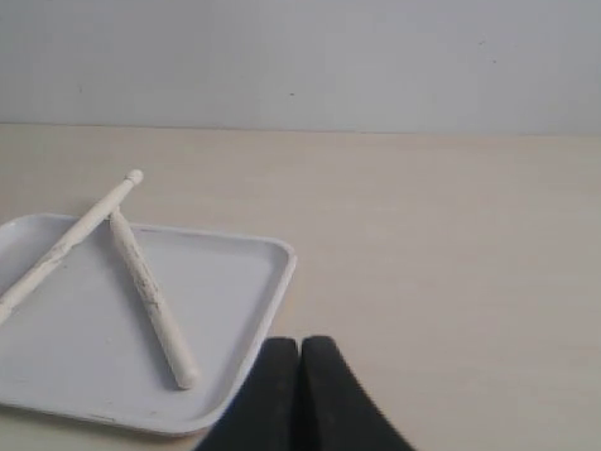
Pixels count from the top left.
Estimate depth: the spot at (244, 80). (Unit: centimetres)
around 66.0 centimetres

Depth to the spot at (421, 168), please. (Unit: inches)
around 23.6 inches

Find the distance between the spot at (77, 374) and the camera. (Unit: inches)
around 15.2 inches

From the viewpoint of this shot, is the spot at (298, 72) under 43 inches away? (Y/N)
Y

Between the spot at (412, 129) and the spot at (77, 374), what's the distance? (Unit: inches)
around 16.8 inches

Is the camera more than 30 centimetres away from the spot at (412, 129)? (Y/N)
Y

